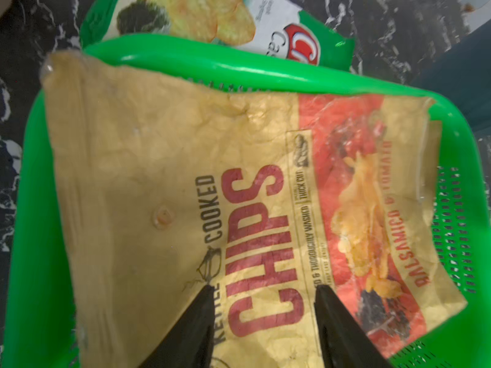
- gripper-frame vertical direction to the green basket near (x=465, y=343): down
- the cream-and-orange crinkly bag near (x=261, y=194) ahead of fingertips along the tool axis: 6.1 centimetres
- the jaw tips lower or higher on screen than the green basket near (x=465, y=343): higher
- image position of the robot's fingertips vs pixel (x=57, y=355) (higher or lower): higher
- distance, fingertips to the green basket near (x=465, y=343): 26.6 centimetres
